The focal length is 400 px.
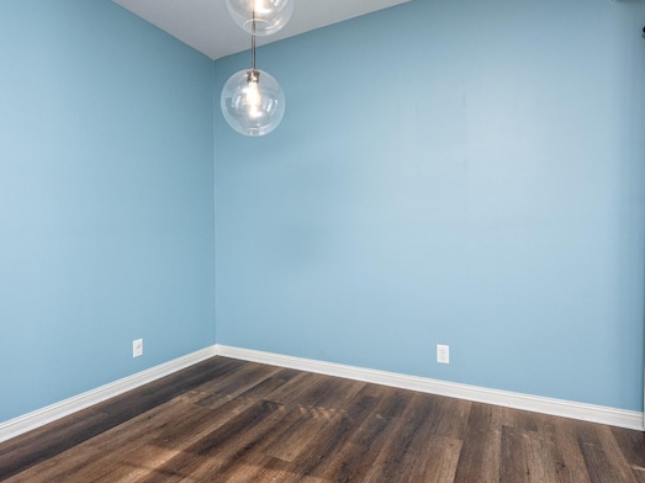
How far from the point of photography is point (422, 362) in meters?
3.08

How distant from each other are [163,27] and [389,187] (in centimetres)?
231

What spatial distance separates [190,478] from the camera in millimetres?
1949

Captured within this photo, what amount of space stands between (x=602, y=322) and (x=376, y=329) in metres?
1.49

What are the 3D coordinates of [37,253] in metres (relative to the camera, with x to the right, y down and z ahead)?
(-1.81, 0.08, 2.43)

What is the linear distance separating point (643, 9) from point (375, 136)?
5.71 ft

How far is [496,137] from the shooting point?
9.32 feet

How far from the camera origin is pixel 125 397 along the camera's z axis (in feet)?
9.50

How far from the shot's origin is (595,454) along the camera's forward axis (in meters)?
2.25

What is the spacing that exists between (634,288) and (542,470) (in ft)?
4.12

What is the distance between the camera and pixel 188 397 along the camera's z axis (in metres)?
2.92

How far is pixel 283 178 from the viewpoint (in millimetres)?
3592

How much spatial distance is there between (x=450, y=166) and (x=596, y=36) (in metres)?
1.13

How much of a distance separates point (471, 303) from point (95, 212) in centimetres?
279

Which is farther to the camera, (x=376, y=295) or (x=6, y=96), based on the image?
(x=376, y=295)

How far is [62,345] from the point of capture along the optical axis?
2.56 meters

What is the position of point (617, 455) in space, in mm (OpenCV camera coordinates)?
(1593, 1162, 2240)

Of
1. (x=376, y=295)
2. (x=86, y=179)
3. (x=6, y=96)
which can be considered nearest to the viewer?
(x=6, y=96)

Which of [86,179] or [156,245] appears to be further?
[156,245]

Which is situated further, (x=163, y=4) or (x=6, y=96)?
(x=163, y=4)

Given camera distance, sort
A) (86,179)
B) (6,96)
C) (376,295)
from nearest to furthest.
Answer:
(6,96) < (86,179) < (376,295)

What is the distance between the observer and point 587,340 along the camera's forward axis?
8.66ft

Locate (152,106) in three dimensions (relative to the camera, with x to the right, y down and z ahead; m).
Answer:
(-1.41, -1.11, 3.22)
